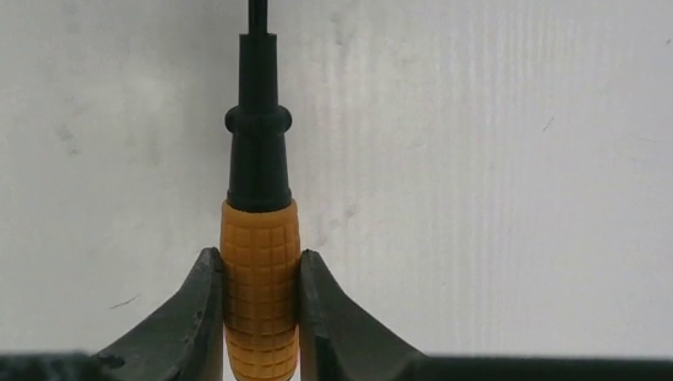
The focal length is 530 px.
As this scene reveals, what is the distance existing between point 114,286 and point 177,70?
88 mm

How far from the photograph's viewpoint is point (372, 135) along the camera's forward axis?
19.6 centimetres

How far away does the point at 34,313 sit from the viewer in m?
0.197

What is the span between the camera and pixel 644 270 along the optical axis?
237 millimetres

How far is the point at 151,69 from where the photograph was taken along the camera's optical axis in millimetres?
174

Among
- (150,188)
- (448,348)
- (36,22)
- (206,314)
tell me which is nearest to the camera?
(206,314)

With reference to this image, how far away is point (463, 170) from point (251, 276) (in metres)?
0.107

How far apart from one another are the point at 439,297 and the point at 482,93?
0.084 m

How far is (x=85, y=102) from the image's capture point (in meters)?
0.174

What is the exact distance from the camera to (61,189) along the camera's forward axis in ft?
0.597

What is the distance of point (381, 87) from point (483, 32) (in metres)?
0.039

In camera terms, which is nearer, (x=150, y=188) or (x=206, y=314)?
(x=206, y=314)

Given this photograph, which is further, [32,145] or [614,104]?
[614,104]

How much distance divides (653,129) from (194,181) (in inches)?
6.85

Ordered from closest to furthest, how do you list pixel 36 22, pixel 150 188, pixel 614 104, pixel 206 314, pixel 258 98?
pixel 206 314 < pixel 258 98 < pixel 36 22 < pixel 150 188 < pixel 614 104

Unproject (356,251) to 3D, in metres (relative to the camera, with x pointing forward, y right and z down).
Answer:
(0.211, 0.007, 0.024)

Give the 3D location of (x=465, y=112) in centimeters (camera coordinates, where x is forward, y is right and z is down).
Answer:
(19.9, 4.6, -2.8)

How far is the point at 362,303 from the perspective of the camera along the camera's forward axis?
220mm

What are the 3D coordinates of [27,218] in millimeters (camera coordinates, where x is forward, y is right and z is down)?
(183, -115, 10)

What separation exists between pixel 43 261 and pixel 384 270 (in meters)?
0.133

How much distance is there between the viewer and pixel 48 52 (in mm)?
166

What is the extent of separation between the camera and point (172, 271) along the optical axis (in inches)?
7.90

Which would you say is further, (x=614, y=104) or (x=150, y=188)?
(x=614, y=104)
